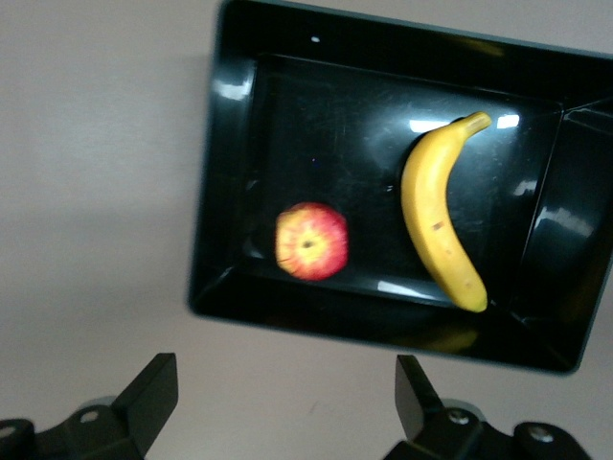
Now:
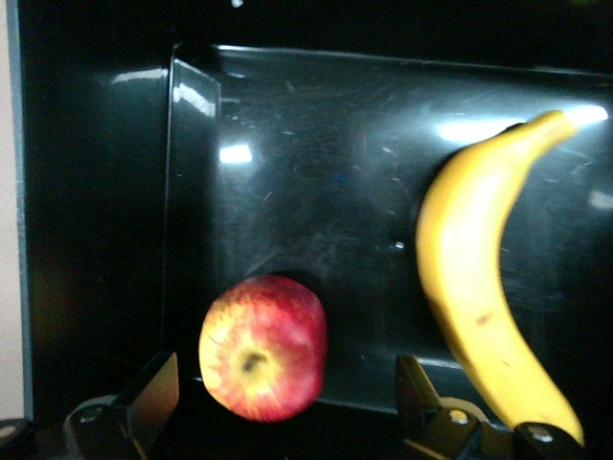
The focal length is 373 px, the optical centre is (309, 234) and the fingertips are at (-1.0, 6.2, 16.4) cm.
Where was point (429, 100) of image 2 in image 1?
[412, 100]
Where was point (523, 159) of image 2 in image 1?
[463, 138]
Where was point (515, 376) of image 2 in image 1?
[453, 259]
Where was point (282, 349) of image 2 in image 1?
[327, 235]
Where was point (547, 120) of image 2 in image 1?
[477, 116]
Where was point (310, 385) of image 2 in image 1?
[341, 258]
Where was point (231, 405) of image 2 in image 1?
[295, 269]
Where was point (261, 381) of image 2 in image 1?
[313, 255]
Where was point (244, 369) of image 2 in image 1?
[305, 247]
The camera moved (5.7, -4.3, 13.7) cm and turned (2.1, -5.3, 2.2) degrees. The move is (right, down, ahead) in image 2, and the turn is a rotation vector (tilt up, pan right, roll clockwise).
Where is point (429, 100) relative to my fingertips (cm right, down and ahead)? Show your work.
Match in image 1: (412, 100)
Lens distortion: small
Corrected for the turn = (412, 100) rotated by (-2.1, 5.3, -2.2) degrees = (443, 107)
Disparity in x = 443 − 429 = 14 px
Pixels from centre = 443 − 309 = 134 px
Depth = (focal length × move right − pixels from centre × move ahead) / disparity = (373 × 5.7 − 134 × 13.7) / 14 = (2126.1 − 1835.8) / 14 = 290.3 / 14 = 20.7 cm
Right of the camera = (x − centre x) × depth / focal length = (429 − 309) × 20.7 / 373 = 6.7 cm
Down from the camera = (y − centre y) × depth / focal length = (100 − 234) × 20.7 / 373 = -7.4 cm
Offset = (right, down, depth) − fingertips = (6.7, -7.4, 20.7) − (-1.0, 6.2, 16.4) = (7.7, -13.6, 4.3) cm
Is that point where the fingertips would close? no
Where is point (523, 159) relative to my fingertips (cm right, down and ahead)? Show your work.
Match in image 1: (463, 138)
Lens distortion: small, but there's too little parallax to triangulate reliably
Depth ≈ 18.1 cm
Right of the camera = (x − centre x) × depth / focal length = (523 − 309) × 18.1 / 373 = 10.4 cm
Down from the camera = (y − centre y) × depth / focal length = (159 − 234) × 18.1 / 373 = -3.6 cm
Offset = (right, down, depth) − fingertips = (10.4, -3.6, 18.1) − (-1.0, 6.2, 16.4) = (11.4, -9.8, 1.7) cm
Is that point where the fingertips would close? no
